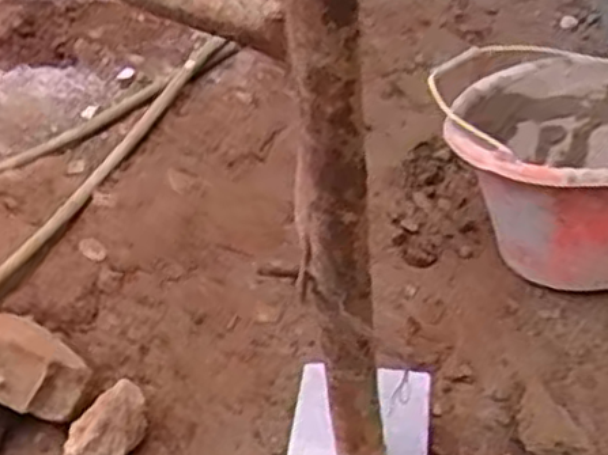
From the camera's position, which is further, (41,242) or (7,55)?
(7,55)

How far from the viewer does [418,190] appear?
1.294 meters

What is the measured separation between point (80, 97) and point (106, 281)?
15.55 inches

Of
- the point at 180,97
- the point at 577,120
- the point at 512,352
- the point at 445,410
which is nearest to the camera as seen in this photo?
the point at 445,410

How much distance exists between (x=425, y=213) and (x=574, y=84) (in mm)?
260

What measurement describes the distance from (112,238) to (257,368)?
0.255 meters

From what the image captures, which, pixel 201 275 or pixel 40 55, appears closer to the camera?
pixel 201 275

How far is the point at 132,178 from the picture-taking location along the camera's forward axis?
1239 millimetres

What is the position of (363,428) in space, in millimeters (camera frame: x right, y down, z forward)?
(50, 169, 779)

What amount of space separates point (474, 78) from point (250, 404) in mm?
529

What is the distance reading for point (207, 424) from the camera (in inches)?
39.12

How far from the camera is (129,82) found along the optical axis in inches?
55.52

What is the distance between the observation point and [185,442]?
982mm

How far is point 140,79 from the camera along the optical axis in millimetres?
1408

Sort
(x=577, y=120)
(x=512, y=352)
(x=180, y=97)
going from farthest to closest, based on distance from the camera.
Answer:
(x=180, y=97)
(x=577, y=120)
(x=512, y=352)

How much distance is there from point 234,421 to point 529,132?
1.893 feet

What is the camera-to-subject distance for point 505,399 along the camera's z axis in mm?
1005

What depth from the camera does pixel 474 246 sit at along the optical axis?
119.9 cm

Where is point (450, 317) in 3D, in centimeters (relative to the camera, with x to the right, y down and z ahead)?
(17.7, 10.8, 111.4)

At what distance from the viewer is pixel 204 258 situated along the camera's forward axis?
3.831ft

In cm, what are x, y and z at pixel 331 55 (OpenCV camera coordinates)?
(1.6, -10.3, 55.3)

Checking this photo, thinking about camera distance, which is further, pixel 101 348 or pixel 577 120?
pixel 577 120

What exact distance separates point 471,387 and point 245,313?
28.6 cm
